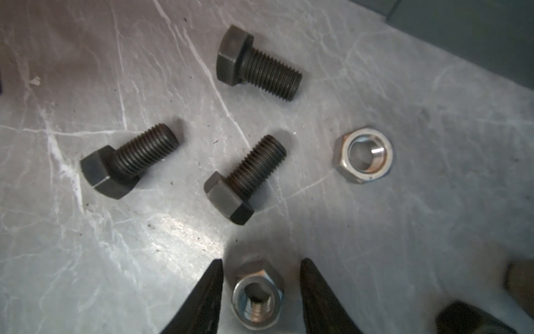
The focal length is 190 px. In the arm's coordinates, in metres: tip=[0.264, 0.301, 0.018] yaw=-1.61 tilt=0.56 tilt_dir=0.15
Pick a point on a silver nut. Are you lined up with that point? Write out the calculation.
Silver nut: pixel (257, 298)
Going straight down, the gripper lands at: (259, 268)
Offset right in the picture ≈ -0.001 m
Offset up in the picture ≈ -0.017 m
Picture right, in the arm's axes = (cos(yaw), sin(yaw)) = (cos(-1.61), sin(-1.61)) = (-0.039, -0.999)
Picture up, in the arm's axes = (-sin(yaw), cos(yaw)) = (0.999, -0.039)
Move = offset right × picture right + offset up × picture up = -0.001 × (-0.039, -0.999) + (-0.017) × (0.999, -0.039) = (-0.017, 0.002) m
Goal = tip + move = (0.264, 0.301) + (-0.017, 0.002) = (0.247, 0.303) m
Distance to move = √((-0.017)² + 0.002²) = 0.017 m
Lined up (within 0.02 m)? 0.017 < 0.02, so yes
